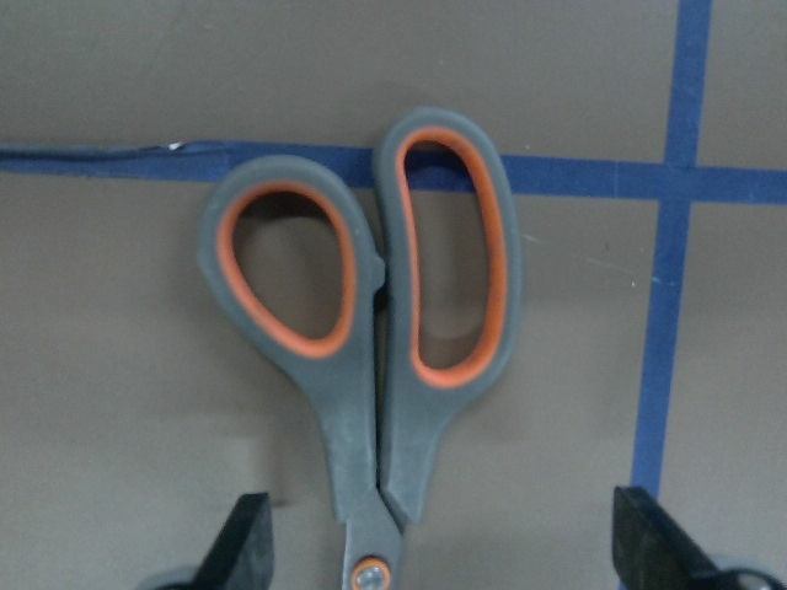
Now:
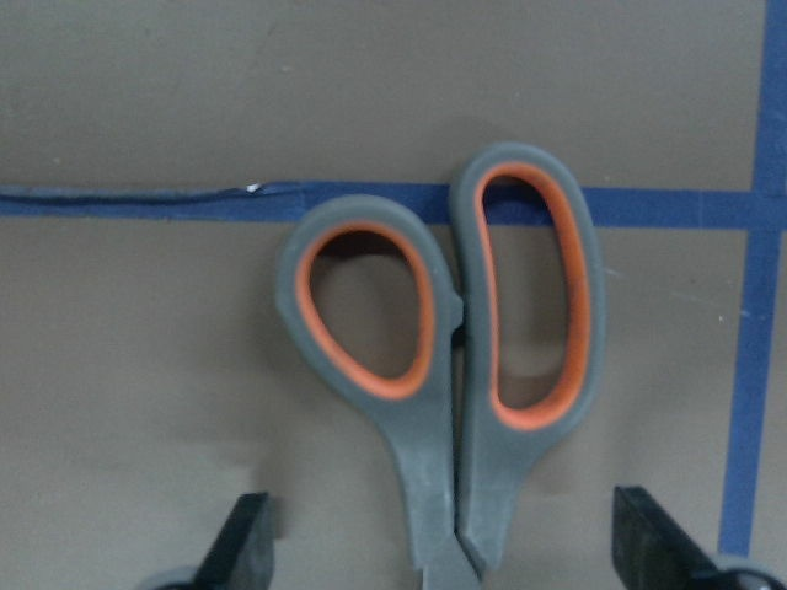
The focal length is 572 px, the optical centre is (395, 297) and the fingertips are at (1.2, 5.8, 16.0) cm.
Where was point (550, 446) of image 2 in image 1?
[468, 404]
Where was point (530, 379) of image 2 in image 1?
[451, 339]
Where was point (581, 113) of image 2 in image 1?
[502, 82]
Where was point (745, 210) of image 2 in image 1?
[658, 181]
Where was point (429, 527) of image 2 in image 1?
[352, 483]
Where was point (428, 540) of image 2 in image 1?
[351, 494]
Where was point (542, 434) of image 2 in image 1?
[461, 392]
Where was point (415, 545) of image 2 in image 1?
[338, 499]
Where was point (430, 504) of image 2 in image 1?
[352, 460]
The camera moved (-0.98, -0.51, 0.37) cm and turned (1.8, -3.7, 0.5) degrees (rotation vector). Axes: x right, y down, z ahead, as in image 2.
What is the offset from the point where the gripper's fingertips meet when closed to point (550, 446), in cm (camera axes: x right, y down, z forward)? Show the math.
In image 1: (468, 404)
Lens distortion: small
Without the rotation = (468, 404) rotated by (-1.8, 3.7, -0.5) degrees = (508, 423)
Shift in x = 508 - 550 = -42 px
Pixels from centre = 508 - 395 = 113 px
Depth = (focal length * move right - pixels from centre * move ahead) / shift = (572 * (-0.98) - 113 * 0.37) / (-42) = (-560.56 - 41.81) / (-42) = -602.37 / (-42) = 14.3 cm
Right of the camera = (x - centre x) * depth / focal length = (550 - 395) * 14.3 / 572 = 3.9 cm
Down from the camera = (y - centre y) * depth / focal length = (446 - 297) * 14.3 / 572 = 3.7 cm
From the fingertips = (right, down, depth) - fingertips = (3.9, 3.7, 14.3) - (1.2, 5.8, 16.0) = (2.7, -2.1, -1.7) cm
Would closing now pinch that exact spot? no
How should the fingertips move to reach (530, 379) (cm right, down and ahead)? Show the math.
In image 1: (451, 339)
Lens distortion: small
Without the rotation = (451, 339) rotated by (-1.8, 3.7, -0.5) degrees = (489, 357)
Shift in x = 489 - 530 = -41 px
Pixels from centre = 489 - 395 = 94 px
Depth = (focal length * move right - pixels from centre * move ahead) / shift = (572 * (-0.98) - 94 * 0.37) / (-41) = (-560.56 - 34.78) / (-41) = -595.34 / (-41) = 14.5 cm
Right of the camera = (x - centre x) * depth / focal length = (530 - 395) * 14.5 / 572 = 3.4 cm
Down from the camera = (y - centre y) * depth / focal length = (379 - 297) * 14.5 / 572 = 2.1 cm
From the fingertips = (right, down, depth) - fingertips = (3.4, 2.1, 14.5) - (1.2, 5.8, 16.0) = (2.2, -3.7, -1.5) cm
Would closing now pinch that exact spot? no
